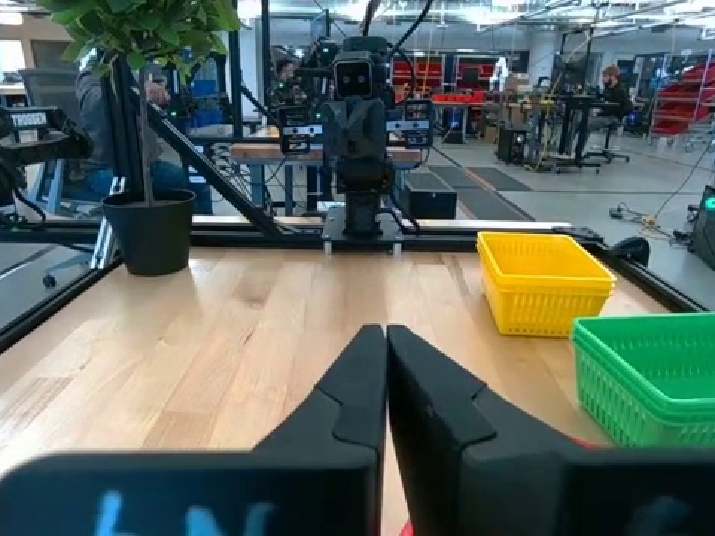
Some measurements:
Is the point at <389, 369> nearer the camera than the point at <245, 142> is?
Yep.
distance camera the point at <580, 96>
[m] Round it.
Approx. 5.1 m.
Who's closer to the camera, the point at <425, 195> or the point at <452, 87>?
The point at <425, 195>.
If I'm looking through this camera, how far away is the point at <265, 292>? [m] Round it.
Approx. 0.6 m.
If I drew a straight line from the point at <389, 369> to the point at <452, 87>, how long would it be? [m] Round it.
Approx. 5.7 m.
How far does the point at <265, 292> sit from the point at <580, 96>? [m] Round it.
Approx. 5.4 m.
